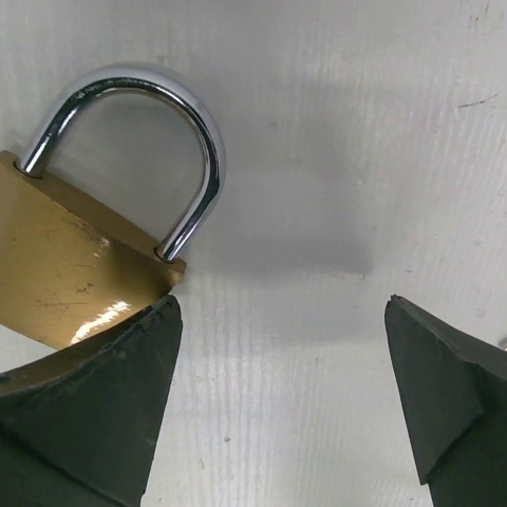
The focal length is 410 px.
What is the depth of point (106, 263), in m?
0.133
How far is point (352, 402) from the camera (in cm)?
19.6
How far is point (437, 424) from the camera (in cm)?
10.1
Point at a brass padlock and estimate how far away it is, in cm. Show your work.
Position in the image: (45, 261)
Endpoints: (19, 331), (170, 73)
Size in the image = sqrt((170 - 19)^2 + (331 - 73)^2) = 299 px
True size: about 9.7 cm
Distance from the camera = focal length * true size / size in the image = 410 * 9.7 / 299 = 13.3 cm
